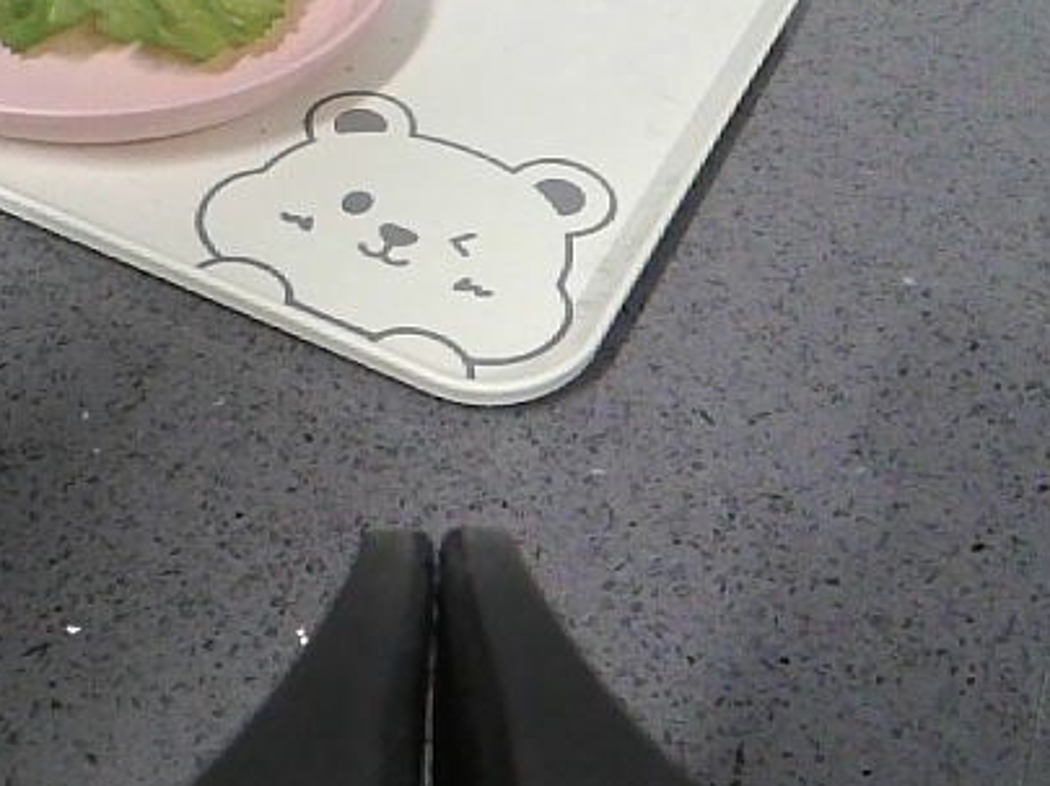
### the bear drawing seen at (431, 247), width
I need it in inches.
It's about 4.1 inches across.

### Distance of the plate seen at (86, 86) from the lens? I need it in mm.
Approximately 412 millimetres.

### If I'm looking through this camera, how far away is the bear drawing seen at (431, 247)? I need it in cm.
Around 38.0 centimetres.

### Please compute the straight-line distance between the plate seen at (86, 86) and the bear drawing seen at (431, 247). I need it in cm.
Looks like 12.6 centimetres.

